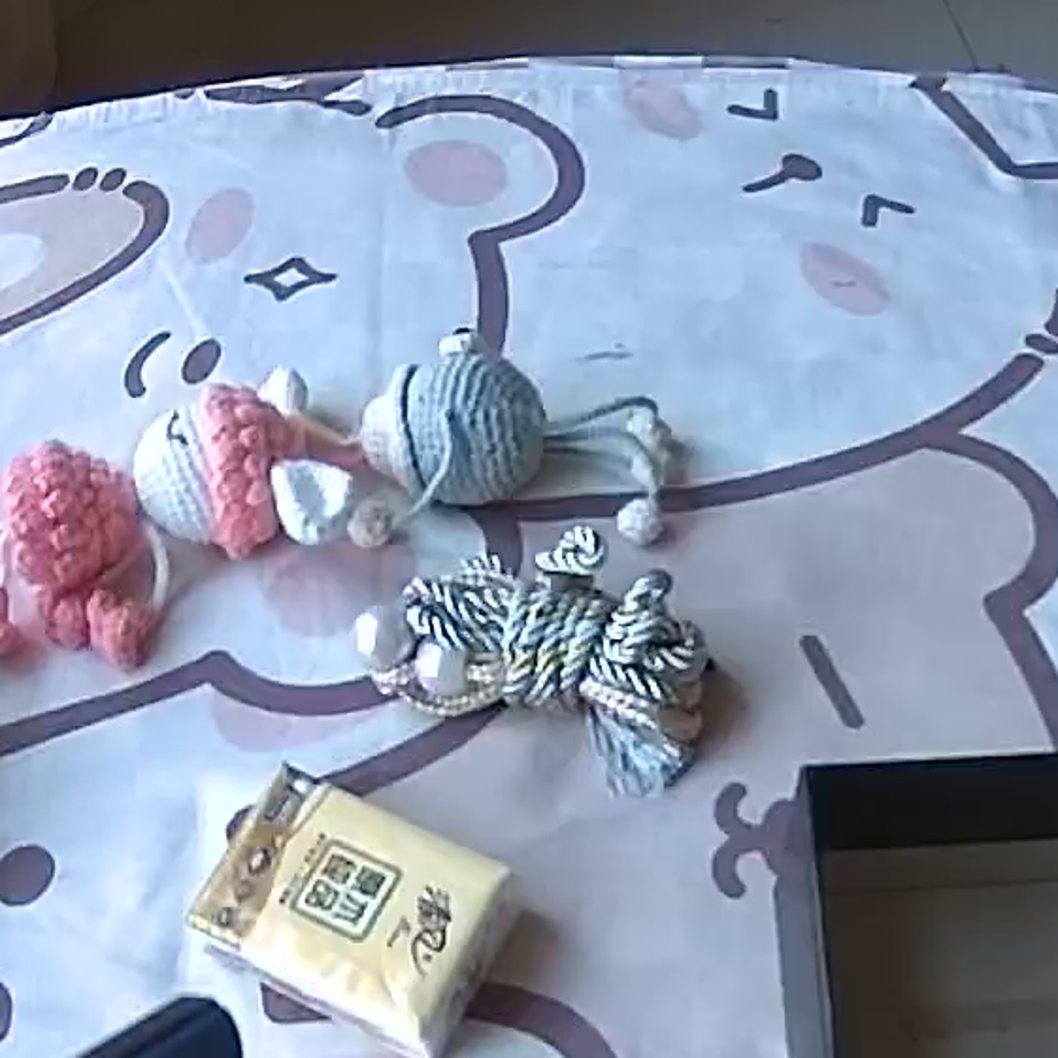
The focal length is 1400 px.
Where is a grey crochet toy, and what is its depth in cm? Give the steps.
Position in the image: (453, 430)
Opposite edges: (357, 438), (670, 438)
Span in the image = 670 - 357 = 313 px
Physical span ≈ 10.2 cm
Distance = focal length * physical span / span in the image = 1400 * 10.2 / 313 = 45.6 cm
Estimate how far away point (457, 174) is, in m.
0.561
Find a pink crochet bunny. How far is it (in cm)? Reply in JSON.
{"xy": [76, 540], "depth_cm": 39.4}
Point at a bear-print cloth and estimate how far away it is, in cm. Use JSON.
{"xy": [1019, 447], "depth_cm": 48.0}
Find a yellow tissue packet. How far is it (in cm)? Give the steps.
Position in the image: (349, 906)
Opposite edges: (306, 1003), (398, 819)
Span in the image = sqrt((398 - 306)^2 + (1003 - 819)^2) = 206 px
Physical span ≈ 5.3 cm
Distance = focal length * physical span / span in the image = 1400 * 5.3 / 206 = 36.0 cm
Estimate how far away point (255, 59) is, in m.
0.935
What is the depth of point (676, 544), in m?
0.445
